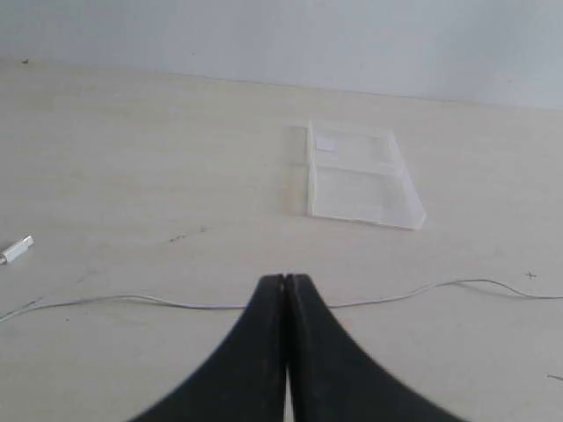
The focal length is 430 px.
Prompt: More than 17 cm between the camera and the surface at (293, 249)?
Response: Yes.

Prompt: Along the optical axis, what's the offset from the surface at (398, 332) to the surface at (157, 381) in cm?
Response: -5.6 cm.

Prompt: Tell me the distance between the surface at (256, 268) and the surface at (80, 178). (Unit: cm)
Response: 19.8 cm.

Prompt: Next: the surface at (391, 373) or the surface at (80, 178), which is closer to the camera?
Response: The surface at (391, 373).

